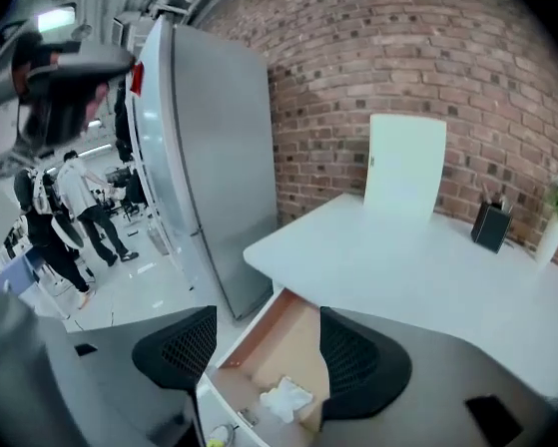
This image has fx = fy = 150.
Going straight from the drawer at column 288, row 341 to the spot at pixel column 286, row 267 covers 27.4 cm.
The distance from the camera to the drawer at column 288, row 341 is 35.2 cm.
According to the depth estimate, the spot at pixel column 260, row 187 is 75.2 cm from the camera.
